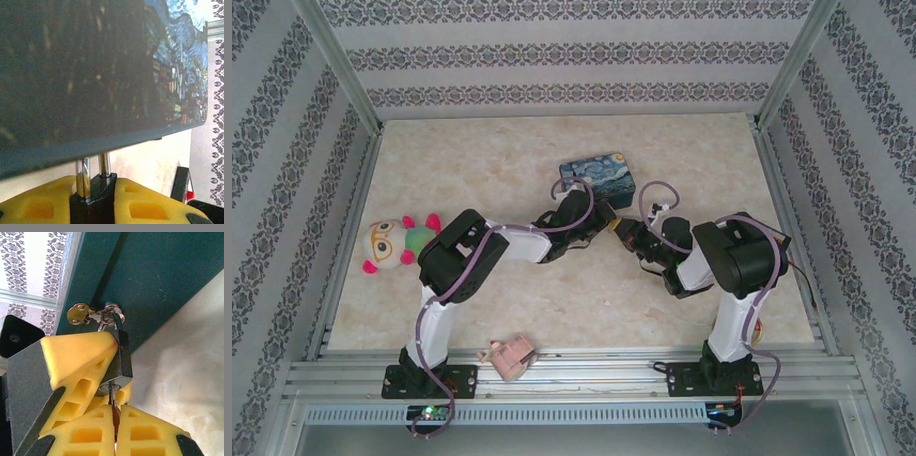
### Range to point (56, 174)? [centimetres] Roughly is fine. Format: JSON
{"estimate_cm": 13}

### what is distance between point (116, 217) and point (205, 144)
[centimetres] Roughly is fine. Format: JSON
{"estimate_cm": 55}

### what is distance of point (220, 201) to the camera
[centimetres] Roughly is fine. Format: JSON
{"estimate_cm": 52}

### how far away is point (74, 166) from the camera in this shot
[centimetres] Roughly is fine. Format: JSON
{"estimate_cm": 15}

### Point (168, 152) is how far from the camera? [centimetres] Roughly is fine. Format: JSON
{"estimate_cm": 35}

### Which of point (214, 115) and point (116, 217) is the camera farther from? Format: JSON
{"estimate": "point (214, 115)"}

